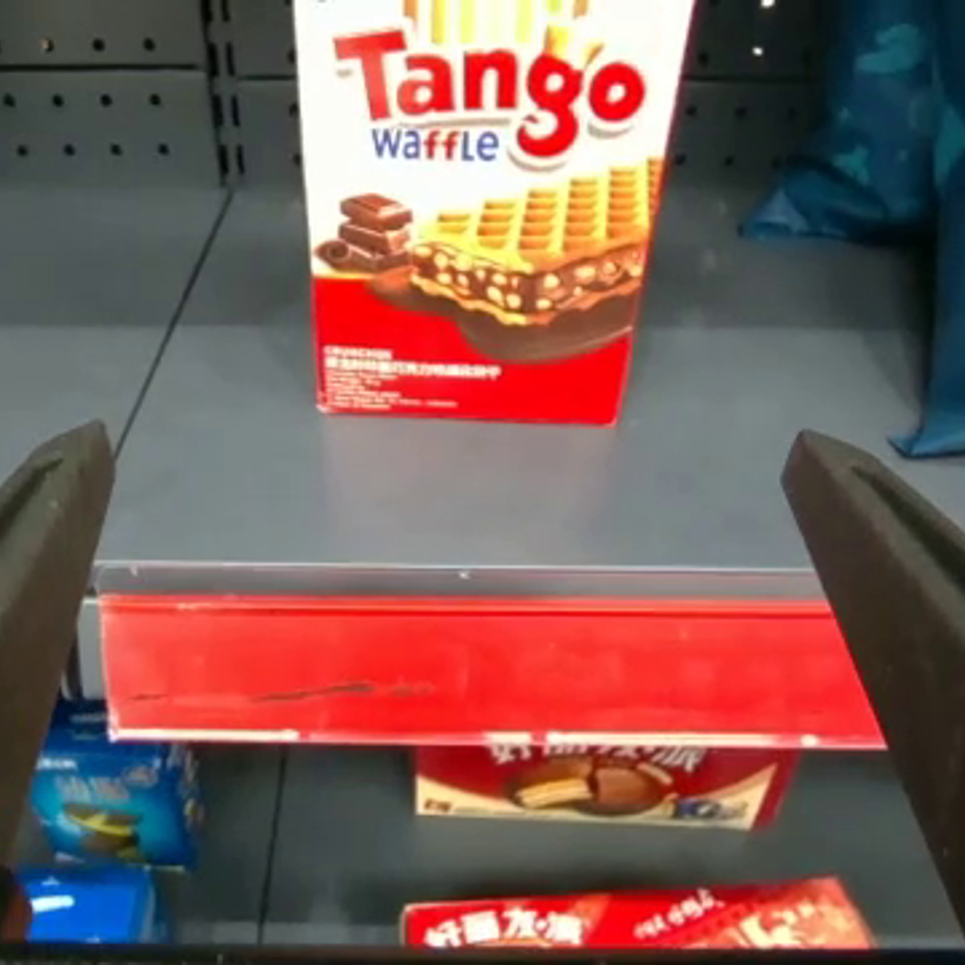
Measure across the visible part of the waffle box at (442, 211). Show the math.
True size: about 9.7 cm
Opposite edges: (306, 211), (655, 211)
Size in the image = 655 - 306 = 349 px
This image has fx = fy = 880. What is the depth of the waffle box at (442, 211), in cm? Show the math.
Distance = focal length * true size / size in the image = 880 * 9.7 / 349 = 24.5 cm
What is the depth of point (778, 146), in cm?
44.5
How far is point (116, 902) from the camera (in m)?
0.469
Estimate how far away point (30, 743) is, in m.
0.092
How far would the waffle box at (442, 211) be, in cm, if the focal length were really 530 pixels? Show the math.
Distance = focal length * true size / size in the image = 530 * 9.7 / 349 = 14.7 cm
